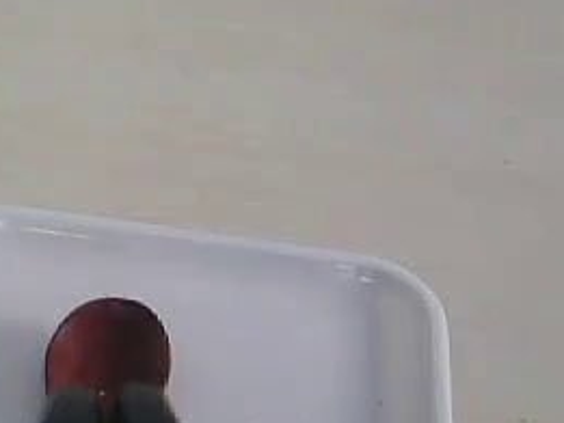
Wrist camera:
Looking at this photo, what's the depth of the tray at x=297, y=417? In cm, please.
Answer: I'd say 35.8 centimeters.
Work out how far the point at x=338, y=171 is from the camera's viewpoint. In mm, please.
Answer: 473 millimeters.
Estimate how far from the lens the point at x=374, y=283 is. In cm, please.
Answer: 41.3 centimeters.
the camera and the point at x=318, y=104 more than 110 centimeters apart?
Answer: no
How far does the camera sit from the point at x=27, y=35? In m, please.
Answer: 0.552 meters or so.
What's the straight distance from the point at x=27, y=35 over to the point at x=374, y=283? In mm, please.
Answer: Roughly 250 millimeters in a straight line.
